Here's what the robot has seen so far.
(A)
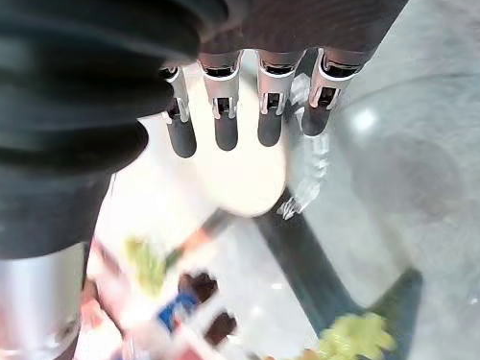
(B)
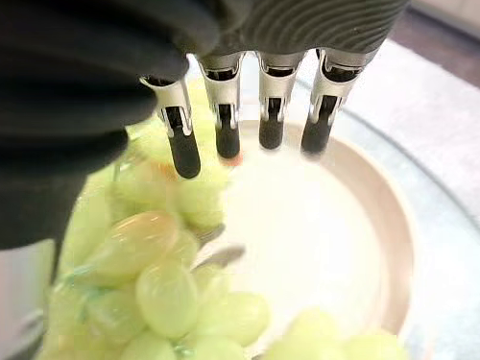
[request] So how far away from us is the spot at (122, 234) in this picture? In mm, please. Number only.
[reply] 109
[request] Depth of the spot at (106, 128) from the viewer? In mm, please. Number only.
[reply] 63
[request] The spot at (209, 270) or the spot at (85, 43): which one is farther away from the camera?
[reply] spot at (209, 270)
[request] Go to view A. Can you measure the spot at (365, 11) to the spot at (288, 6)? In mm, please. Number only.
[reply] 18
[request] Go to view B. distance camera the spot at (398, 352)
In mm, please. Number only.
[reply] 89
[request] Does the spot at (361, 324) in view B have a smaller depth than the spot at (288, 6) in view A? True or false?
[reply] false
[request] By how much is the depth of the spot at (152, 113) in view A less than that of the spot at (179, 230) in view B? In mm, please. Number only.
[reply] 67
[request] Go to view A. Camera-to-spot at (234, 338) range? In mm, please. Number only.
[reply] 675
